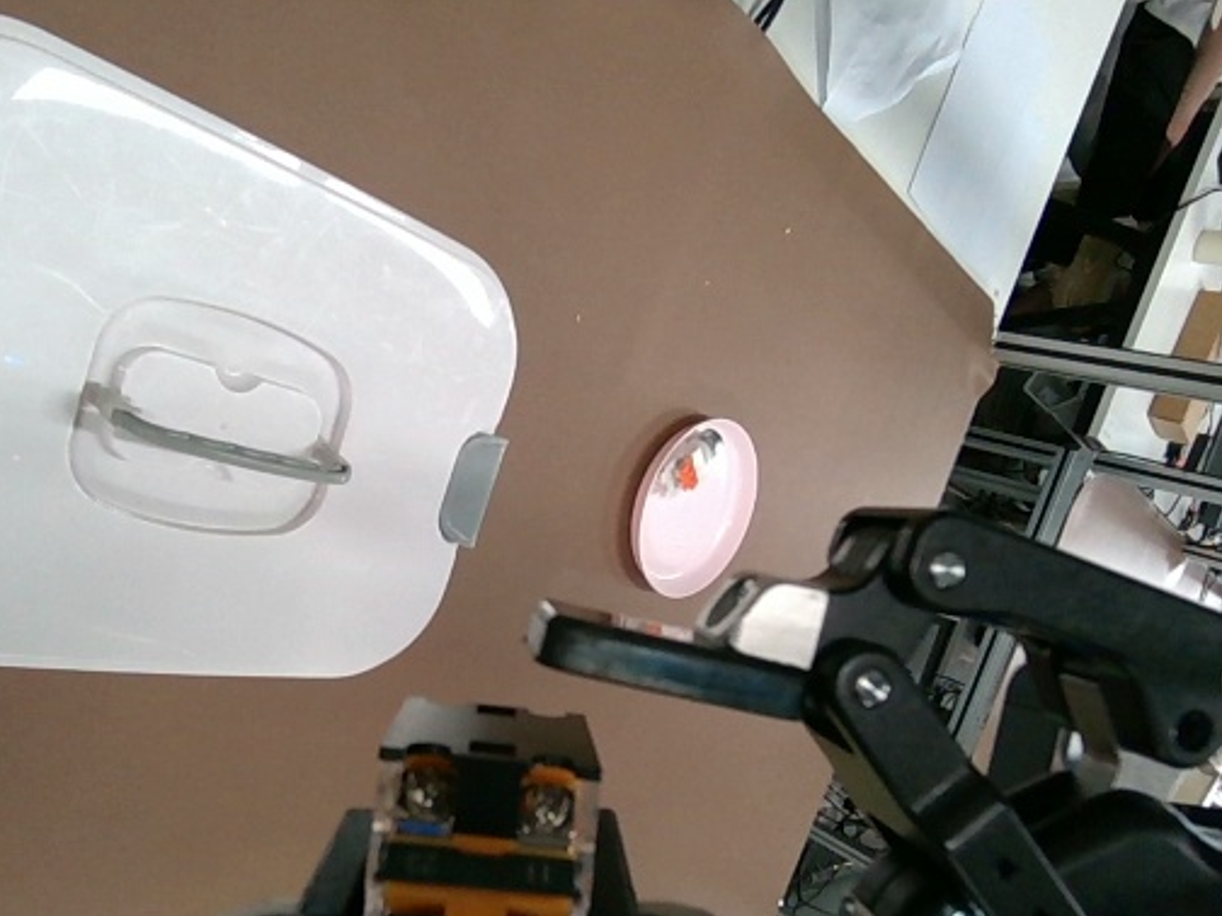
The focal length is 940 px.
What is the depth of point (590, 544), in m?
0.858
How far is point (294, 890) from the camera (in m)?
0.737
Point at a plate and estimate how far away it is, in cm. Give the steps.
Location: (692, 512)
Opposite edges: (659, 593), (729, 419)
Size in the image = sqrt((729 - 659)**2 + (593 - 419)**2) = 188 px
Real size ~ 18.3 cm
Depth = focal length * real size / size in the image = 940 * 18.3 / 188 = 91.5 cm
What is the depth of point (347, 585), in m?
0.491
